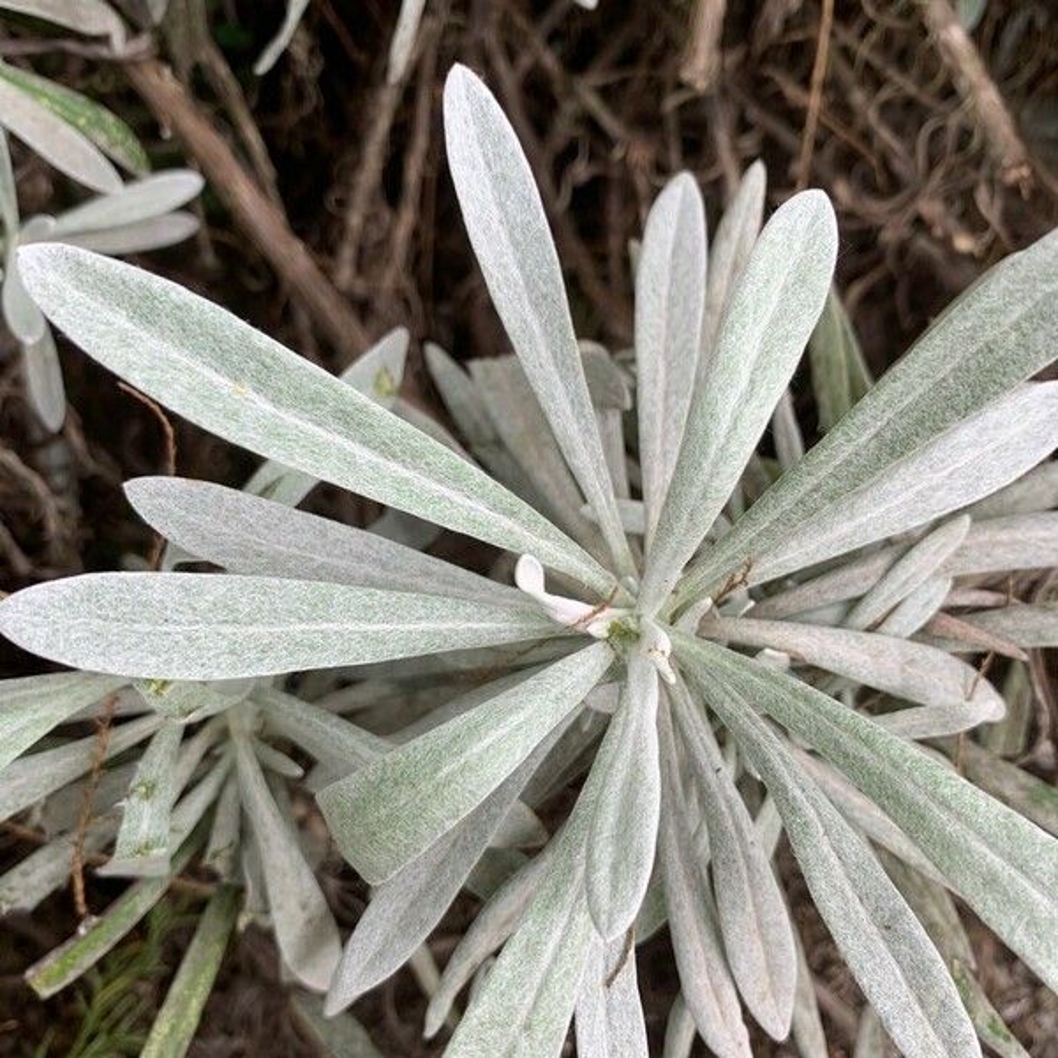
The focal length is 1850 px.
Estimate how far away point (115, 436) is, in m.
0.36
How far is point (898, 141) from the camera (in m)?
0.35
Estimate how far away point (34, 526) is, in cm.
34.7
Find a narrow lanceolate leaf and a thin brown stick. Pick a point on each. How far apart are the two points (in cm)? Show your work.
Narrow lanceolate leaf: pixel (279, 404), depth: about 23.5 cm
Thin brown stick: pixel (251, 205), depth: about 33.4 cm
Offset in the image plane: about 4.7 cm
Depth offset = 33.4 - 23.5 = 9.9 cm
Straight-line distance = sqrt(offset in the image plane^2 + depth offset^2) = sqrt(4.7^2 + 9.9^2) = 11.0 cm
